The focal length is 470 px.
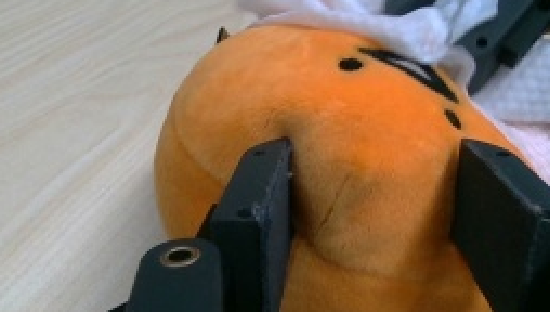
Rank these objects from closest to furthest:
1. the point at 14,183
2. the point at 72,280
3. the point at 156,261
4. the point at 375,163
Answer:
1. the point at 156,261
2. the point at 375,163
3. the point at 72,280
4. the point at 14,183

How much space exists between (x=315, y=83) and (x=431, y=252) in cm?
4.2

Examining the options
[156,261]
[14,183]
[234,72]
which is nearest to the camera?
[156,261]

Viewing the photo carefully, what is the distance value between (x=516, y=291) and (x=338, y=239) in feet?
0.109

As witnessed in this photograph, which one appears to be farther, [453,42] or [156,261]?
[453,42]

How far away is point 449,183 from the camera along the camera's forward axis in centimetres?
9.3

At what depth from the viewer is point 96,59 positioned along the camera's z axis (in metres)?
0.253

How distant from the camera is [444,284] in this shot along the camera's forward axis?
9.3 centimetres

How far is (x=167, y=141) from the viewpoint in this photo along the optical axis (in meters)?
0.122

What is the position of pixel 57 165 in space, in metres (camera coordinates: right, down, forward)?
(-0.087, 0.004, 0.202)

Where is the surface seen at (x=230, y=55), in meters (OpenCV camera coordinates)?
(-0.010, -0.025, 0.117)

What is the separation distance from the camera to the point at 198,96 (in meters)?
0.114

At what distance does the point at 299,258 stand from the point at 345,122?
0.094 ft

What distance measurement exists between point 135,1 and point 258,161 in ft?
0.807

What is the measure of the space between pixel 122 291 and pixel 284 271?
0.099m

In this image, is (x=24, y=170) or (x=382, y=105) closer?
(x=382, y=105)

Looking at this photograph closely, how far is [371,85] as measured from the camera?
112 millimetres

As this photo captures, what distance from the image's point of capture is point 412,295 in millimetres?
92

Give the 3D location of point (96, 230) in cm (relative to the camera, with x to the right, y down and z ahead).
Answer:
(-6.5, 2.7, 18.4)

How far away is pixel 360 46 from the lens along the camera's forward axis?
122 millimetres

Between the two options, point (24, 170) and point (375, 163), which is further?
point (24, 170)

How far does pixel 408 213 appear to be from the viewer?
9.0 cm

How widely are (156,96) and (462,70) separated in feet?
0.520
